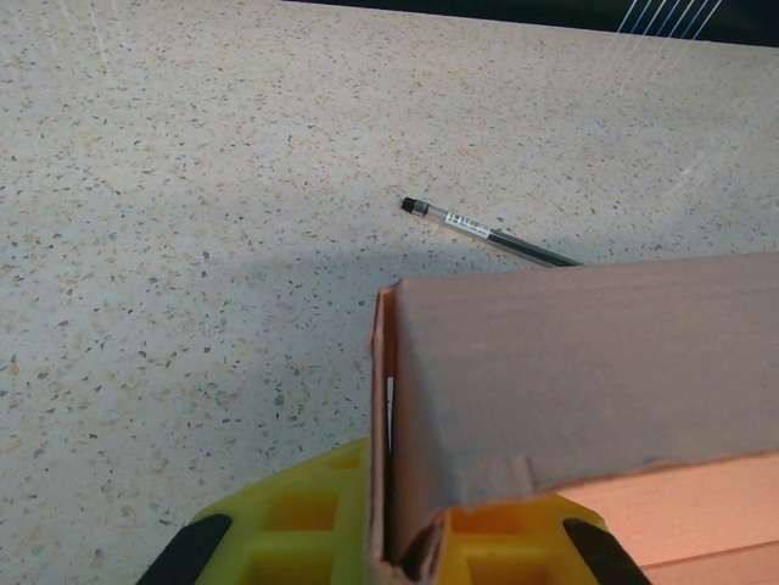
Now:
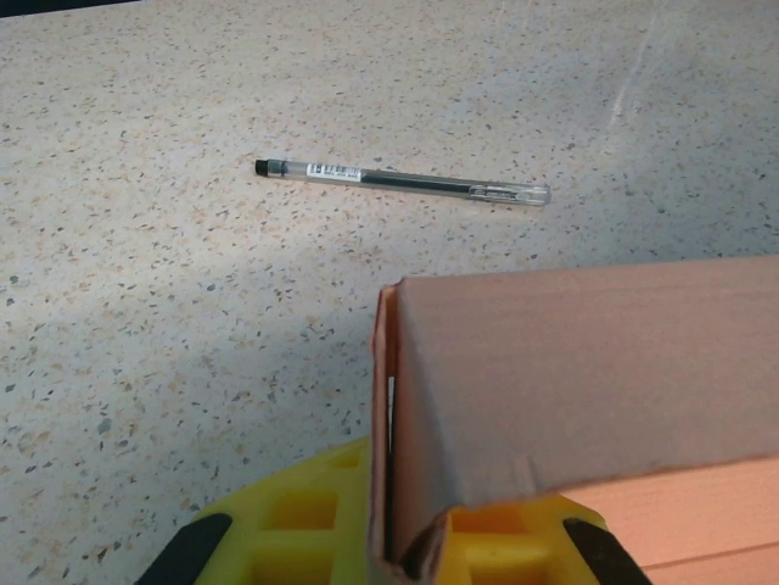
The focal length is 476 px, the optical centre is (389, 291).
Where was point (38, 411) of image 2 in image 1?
[229, 375]
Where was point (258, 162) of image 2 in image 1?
[406, 199]
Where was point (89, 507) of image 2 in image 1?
[270, 462]
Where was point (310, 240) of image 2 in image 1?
hidden
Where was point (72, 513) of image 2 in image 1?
[257, 463]
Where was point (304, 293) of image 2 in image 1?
hidden
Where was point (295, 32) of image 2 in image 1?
[436, 71]
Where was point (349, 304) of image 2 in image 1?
hidden
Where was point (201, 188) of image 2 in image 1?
[355, 208]
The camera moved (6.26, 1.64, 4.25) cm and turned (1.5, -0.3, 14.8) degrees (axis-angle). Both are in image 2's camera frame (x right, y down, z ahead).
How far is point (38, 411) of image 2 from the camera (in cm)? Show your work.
In image 1: (229, 375)
Lens distortion: small
Corrected for the turn = (229, 375) rotated by (-1.5, 0.3, -14.8) degrees = (259, 426)
Shift in x = 259 - 38 = 221 px
Pixels from centre = 259 - 389 = -130 px
Depth = (focal length * move right - pixels from centre * move ahead) / shift = (476 * 6.26 - (-130) * 4.25) / 221 = (2979.76 - (-552.5)) / 221 = 3532.26 / 221 = 16.0 cm
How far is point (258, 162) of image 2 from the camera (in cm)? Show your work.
In image 1: (406, 199)
Lens distortion: small
Corrected for the turn = (406, 199) rotated by (-1.5, 0.3, -14.8) degrees = (386, 210)
Shift in x = 386 - 258 = 128 px
Pixels from centre = 386 - 389 = -3 px
Depth = (focal length * move right - pixels from centre * move ahead) / shift = (476 * 6.26 - (-3) * 4.25) / 128 = (2979.76 - (-12.75)) / 128 = 2992.51 / 128 = 23.4 cm
